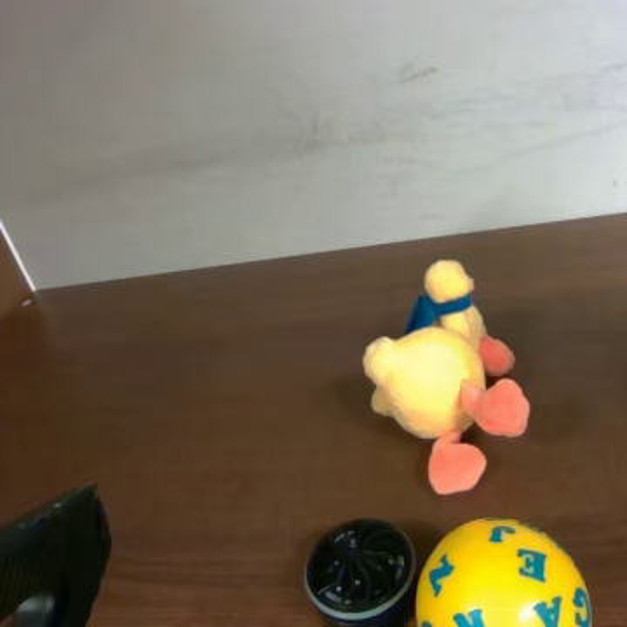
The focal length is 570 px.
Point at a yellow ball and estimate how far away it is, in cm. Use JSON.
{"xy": [502, 580], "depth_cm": 20.8}
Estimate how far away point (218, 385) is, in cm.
45.3
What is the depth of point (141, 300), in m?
0.634
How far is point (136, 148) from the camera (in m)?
0.619
